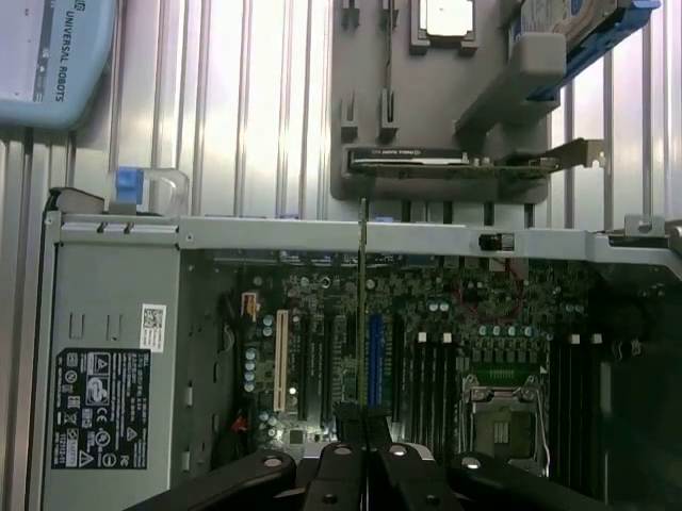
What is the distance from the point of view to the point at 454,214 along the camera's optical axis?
40.1cm

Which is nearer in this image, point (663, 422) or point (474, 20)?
point (663, 422)

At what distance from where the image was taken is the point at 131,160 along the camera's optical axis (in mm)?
392

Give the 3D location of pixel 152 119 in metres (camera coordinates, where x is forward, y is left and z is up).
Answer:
(0.395, 0.178, 0.134)

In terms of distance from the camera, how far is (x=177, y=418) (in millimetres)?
232

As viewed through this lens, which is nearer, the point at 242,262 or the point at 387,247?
the point at 387,247

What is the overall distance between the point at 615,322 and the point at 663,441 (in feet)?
0.312

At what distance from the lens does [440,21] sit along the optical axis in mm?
388

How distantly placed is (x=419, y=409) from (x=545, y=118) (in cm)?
30.0

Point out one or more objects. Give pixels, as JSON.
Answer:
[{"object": "ram", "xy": [361, 287]}]

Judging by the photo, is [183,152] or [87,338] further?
[183,152]

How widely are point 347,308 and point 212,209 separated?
15.6 centimetres

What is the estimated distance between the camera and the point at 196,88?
39.8cm

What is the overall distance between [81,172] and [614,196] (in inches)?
20.16

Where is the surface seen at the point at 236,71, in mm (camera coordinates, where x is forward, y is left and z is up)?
(400, 100, 181)

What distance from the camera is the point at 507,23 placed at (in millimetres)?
397

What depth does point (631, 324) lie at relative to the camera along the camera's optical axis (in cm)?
34.0

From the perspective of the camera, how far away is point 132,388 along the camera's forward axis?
0.731 ft
